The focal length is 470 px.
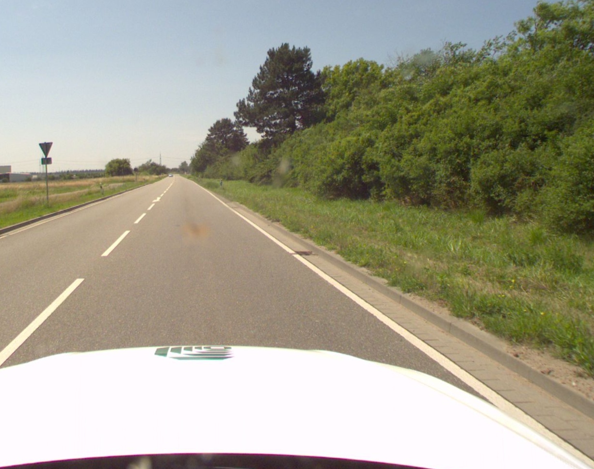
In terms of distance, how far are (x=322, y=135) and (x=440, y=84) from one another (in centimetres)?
1325

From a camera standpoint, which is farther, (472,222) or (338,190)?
(338,190)

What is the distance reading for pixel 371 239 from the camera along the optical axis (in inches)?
397

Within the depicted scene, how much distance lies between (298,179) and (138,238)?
2056 cm

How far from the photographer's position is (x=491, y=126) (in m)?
13.6

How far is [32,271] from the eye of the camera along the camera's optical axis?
7.13 metres

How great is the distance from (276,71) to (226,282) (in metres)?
37.7

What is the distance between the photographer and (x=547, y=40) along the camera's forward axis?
20271 mm

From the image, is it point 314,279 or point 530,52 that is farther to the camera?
point 530,52

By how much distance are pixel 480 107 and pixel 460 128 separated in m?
1.76

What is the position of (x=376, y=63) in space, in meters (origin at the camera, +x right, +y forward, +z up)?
(6.71, 42.70, 14.93)

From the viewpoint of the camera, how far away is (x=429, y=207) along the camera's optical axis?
45.2 feet

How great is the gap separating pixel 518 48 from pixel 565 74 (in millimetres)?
9065

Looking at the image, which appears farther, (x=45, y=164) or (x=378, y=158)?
(x=45, y=164)

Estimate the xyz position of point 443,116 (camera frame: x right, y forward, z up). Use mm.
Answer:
(4460, 16126, 3791)

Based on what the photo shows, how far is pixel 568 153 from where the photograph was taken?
10.5 m

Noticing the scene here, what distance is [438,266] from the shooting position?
24.2 ft

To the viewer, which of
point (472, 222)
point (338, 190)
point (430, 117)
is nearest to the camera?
point (472, 222)

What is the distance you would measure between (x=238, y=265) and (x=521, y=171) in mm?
7640

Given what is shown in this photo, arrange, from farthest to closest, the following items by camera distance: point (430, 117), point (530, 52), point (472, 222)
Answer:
point (530, 52) → point (430, 117) → point (472, 222)

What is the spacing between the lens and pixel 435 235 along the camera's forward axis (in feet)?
34.2

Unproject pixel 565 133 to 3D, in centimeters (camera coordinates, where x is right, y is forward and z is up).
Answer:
(599, 1245, 241)

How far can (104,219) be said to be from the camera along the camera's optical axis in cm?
1638
